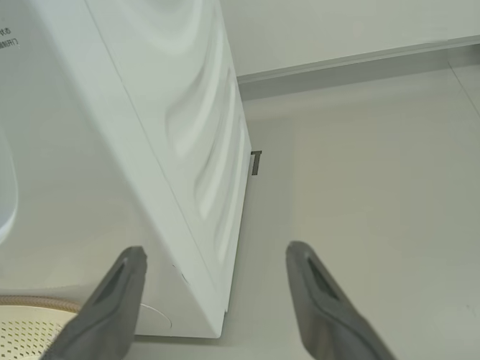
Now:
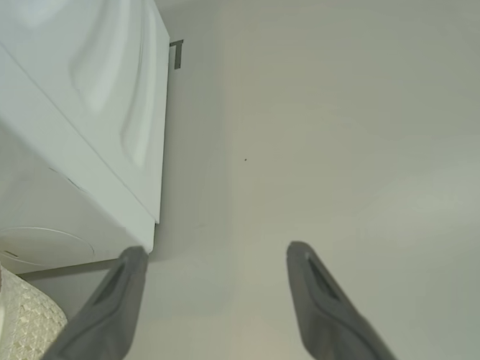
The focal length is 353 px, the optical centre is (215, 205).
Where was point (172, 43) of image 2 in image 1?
[252, 152]
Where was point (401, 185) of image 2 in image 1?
[451, 321]
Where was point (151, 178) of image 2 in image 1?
[226, 271]
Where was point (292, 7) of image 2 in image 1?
[361, 140]
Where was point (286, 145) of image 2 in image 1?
[347, 262]
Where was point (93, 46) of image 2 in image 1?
[208, 164]
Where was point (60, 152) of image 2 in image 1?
[179, 251]
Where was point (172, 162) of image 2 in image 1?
[241, 257]
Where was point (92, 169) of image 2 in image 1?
[194, 265]
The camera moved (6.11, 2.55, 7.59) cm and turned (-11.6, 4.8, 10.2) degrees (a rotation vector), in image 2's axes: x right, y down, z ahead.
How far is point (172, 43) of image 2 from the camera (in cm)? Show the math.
Same point in image 1: (252, 152)
Lens distortion: small
With the camera's turn undone = (252, 152) rotated by (11.6, -4.8, -10.2) degrees = (207, 73)
Disparity in x = 207 - 172 = 35 px
Pixels from centre = 207 - 215 = -8 px
Depth = (focal length * move right - pixels from centre * move ahead) / disparity = (353 * 6.11 - (-8) * 7.59) / 35 = (2156.83 - (-60.72)) / 35 = 2217.55 / 35 = 63.4 cm
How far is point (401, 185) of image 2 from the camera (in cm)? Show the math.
Same point in image 1: (451, 321)
Lens distortion: too large to triangulate
Depth by eye ~ 40.0 cm
